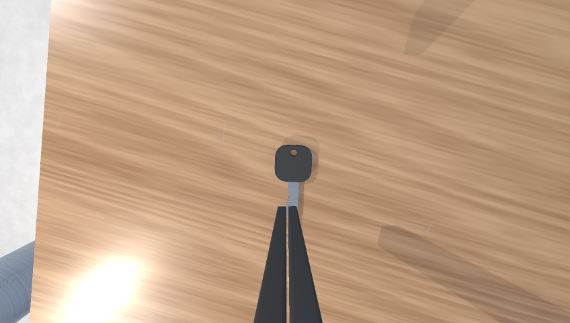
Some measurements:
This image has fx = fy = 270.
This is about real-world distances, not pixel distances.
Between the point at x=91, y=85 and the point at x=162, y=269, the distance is 128 mm.
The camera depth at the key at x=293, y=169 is 164 mm.
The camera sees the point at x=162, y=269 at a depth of 189 mm.
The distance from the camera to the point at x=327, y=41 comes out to 151 mm.
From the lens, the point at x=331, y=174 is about 166 mm away.
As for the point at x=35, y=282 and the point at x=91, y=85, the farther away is the point at x=35, y=282.
